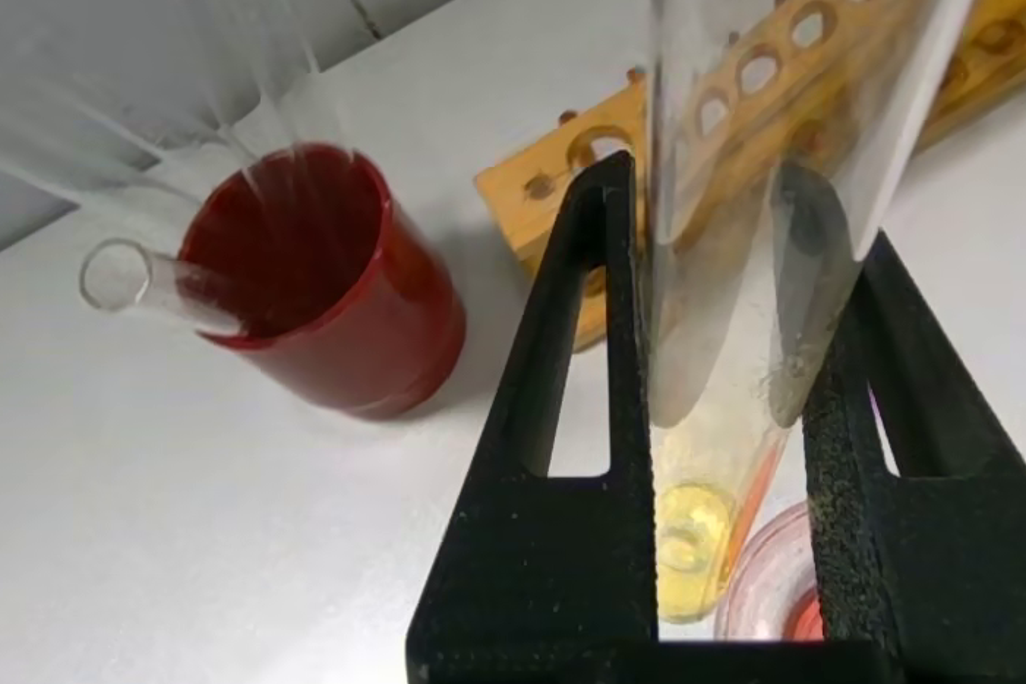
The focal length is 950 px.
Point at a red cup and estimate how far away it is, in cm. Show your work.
Pixel: (300, 230)
Edge pixels: (236, 174), (403, 411)
Size in the image = sqrt((403 - 236)^2 + (411 - 174)^2) = 290 px
True size: about 11.0 cm
Distance = focal length * true size / size in the image = 950 * 11.0 / 290 = 36.0 cm
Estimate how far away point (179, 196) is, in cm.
47.3
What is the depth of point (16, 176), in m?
0.448
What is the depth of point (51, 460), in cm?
41.0
